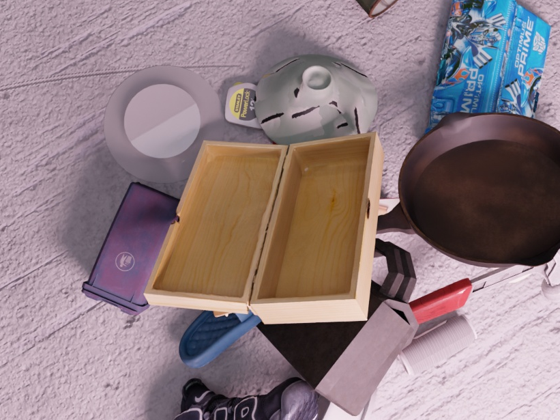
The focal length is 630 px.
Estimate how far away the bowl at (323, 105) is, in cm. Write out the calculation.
Edge pixels: (254, 99), (377, 99)
True size ≈ 17.0 cm
Size in pixels = 377 − 254 = 123 px
Distance = focal length × true size ÷ size in pixels = 630 × 17.0 ÷ 123 = 87.1 cm
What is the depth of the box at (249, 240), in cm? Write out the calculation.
Edge pixels: (167, 232), (376, 231)
True size ≈ 25.5 cm
Size in pixels = √((376 − 167)² + (232 − 231)²) = 209 px
Distance = focal length × true size ÷ size in pixels = 630 × 25.5 ÷ 209 = 76.9 cm
